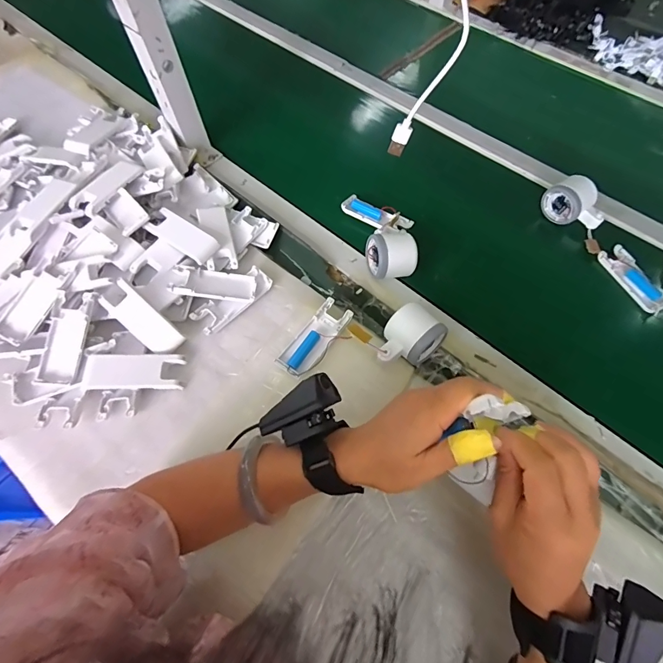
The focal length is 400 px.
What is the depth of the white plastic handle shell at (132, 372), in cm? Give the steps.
Edges: (84, 363), (185, 363)
Real size ≈ 11.4 cm
Size in the image = 185 - 84 = 101 px
Distance = focal length · real size / size in the image = 400 · 11.4 / 101 = 45.1 cm
